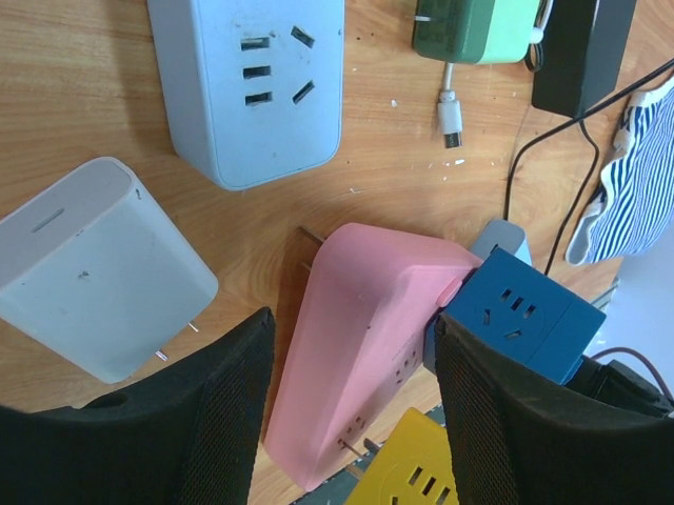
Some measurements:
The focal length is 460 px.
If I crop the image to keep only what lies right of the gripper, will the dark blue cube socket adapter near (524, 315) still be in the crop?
yes
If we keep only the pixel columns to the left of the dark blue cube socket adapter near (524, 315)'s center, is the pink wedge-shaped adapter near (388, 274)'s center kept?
yes
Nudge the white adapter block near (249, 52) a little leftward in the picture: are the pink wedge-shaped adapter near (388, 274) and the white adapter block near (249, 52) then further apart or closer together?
further apart
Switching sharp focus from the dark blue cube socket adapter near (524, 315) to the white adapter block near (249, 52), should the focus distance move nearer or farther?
nearer
